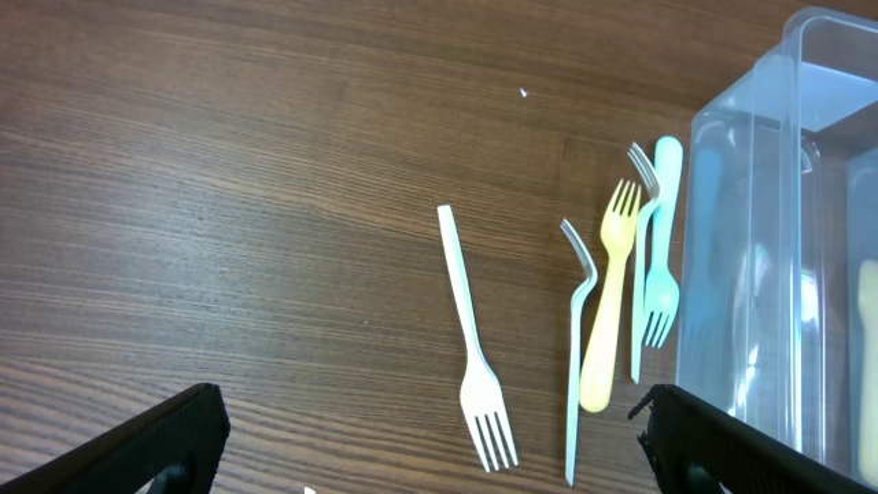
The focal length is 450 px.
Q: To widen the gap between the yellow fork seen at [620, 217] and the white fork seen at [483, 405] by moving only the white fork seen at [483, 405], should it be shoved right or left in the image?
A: left
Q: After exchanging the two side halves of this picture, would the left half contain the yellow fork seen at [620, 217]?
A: yes
